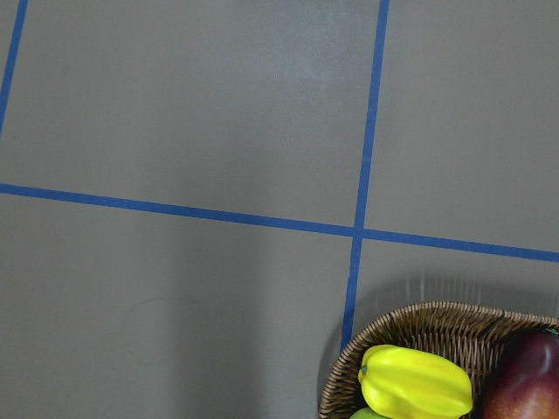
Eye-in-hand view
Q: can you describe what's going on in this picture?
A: it's a view of a plain grey surface marked with blue lines. in the bottom right corner there's a brown woven basket, partly cut off, holding a yellow ridged item, a dark reddish one and a bit of something green. the rest of the surface is empty.
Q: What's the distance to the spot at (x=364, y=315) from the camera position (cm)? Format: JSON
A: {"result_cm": 41.5}
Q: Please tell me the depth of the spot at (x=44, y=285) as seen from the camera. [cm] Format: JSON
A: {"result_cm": 42.3}
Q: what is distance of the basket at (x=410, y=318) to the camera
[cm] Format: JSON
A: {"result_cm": 38.1}
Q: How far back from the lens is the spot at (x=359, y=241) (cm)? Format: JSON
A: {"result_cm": 42.1}
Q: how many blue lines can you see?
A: three
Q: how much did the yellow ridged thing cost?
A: i can't tell its price from a photo.
